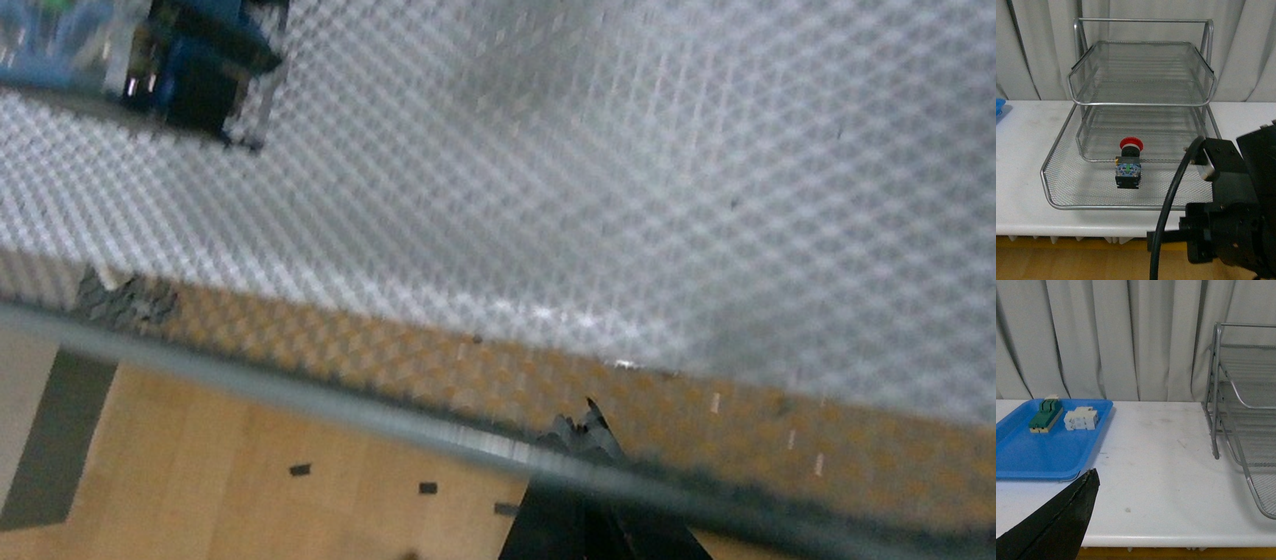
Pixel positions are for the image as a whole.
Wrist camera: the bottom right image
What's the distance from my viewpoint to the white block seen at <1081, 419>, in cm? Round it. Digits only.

58

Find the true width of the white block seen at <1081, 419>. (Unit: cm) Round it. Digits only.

8

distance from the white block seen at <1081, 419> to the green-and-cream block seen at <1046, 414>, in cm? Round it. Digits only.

11

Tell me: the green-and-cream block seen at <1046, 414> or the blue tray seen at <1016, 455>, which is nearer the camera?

blue tray

